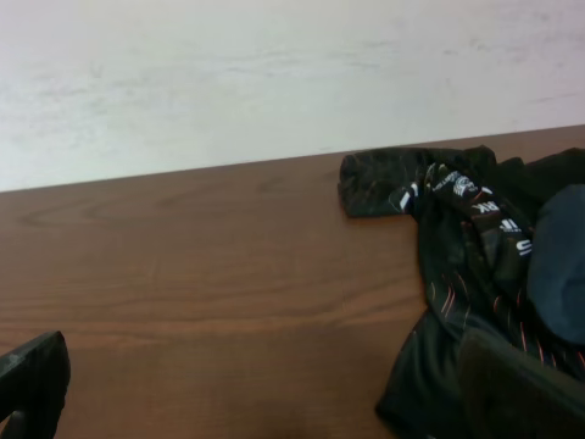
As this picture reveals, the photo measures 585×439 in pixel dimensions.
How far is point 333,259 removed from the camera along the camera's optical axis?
39.3 cm

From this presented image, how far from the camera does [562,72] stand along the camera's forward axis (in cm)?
58.3

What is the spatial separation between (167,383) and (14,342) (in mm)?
155

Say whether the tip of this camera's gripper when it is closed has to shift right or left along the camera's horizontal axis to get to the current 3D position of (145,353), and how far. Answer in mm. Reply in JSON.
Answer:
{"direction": "left", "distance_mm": 109}

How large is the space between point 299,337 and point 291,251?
11.3 centimetres

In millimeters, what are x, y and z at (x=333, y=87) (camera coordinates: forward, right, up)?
(554, 56, 184)

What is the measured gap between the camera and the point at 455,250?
0.356 metres

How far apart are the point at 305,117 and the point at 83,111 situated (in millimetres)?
314

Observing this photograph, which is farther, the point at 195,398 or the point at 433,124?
the point at 433,124

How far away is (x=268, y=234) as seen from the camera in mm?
437

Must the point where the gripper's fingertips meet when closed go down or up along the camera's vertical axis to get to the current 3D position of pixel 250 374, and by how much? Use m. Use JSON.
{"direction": "down", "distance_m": 0.078}

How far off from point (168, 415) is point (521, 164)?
0.441 m

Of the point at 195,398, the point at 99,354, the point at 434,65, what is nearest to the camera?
the point at 195,398

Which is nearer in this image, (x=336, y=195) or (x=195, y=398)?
(x=195, y=398)

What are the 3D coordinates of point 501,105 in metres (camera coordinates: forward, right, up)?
(0.597, 0.302, 0.166)

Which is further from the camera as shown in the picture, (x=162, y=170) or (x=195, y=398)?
(x=162, y=170)

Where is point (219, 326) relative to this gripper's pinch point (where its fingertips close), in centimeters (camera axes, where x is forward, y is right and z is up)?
(23.2, -5.3, -5.4)

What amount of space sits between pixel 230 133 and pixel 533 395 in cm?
53.7

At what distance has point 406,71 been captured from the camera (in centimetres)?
55.5

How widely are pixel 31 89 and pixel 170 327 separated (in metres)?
0.414

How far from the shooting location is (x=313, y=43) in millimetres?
522

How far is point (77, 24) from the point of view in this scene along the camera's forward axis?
477 mm

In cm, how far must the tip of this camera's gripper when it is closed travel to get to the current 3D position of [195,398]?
20.6

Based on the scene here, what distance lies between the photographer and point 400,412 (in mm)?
250

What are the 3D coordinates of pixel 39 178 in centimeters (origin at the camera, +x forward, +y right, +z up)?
(57.7, -39.0, 6.3)

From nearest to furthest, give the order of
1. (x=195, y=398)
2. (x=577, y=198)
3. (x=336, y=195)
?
(x=195, y=398), (x=577, y=198), (x=336, y=195)

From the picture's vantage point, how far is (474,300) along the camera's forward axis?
0.306 meters
